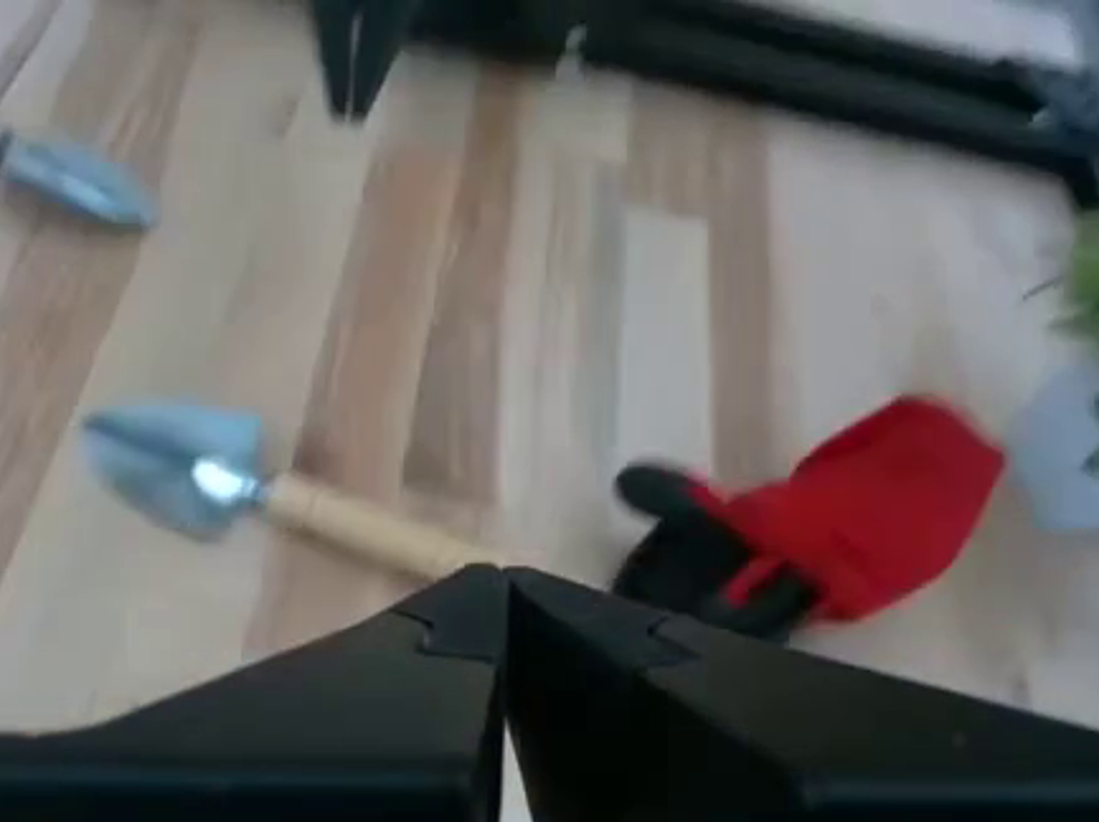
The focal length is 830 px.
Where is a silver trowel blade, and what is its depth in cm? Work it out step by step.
Position in the image: (54, 166)
Edges: (2, 144), (153, 210)
Apparent span = √((153 - 2)² + (210 - 144)²) = 165 px
Physical span ≈ 7.4 cm
Depth = focal length × physical span / apparent span = 830 × 7.4 / 165 = 37.2 cm
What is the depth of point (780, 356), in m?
0.390
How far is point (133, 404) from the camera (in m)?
0.323
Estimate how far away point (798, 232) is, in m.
0.433
